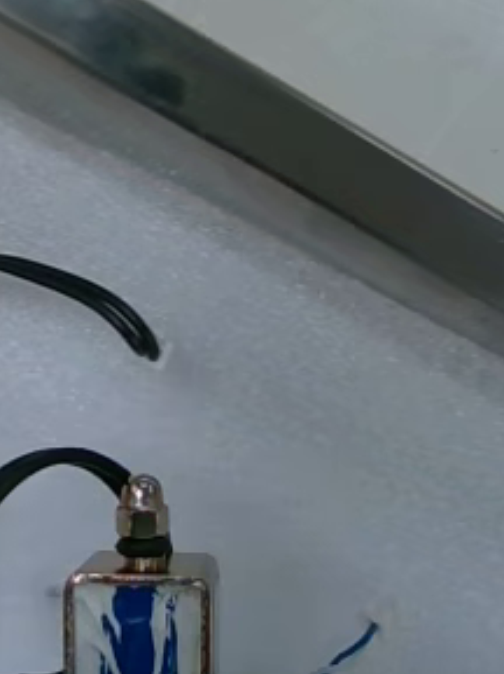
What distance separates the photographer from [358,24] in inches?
6.09

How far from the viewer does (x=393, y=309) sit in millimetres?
161

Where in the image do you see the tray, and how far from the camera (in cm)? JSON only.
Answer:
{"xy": [309, 145], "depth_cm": 12.6}

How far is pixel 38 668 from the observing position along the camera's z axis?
16.2 cm

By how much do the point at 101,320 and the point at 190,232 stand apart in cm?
2.1

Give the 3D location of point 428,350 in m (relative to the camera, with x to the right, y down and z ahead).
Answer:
(0.030, 0.002, 0.164)

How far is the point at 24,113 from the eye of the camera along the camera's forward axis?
0.468ft

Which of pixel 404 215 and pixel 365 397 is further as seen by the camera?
pixel 365 397

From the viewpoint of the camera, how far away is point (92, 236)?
0.491 feet

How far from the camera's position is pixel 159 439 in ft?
0.520

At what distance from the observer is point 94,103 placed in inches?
5.12

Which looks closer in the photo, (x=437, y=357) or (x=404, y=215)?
(x=404, y=215)

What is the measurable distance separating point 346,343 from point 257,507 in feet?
0.107

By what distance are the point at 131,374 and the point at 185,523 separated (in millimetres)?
28

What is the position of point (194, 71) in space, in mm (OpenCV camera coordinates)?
(-8, -36, 120)

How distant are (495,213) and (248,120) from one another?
1.50 inches

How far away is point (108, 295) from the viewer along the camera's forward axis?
152mm

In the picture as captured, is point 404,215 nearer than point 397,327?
Yes
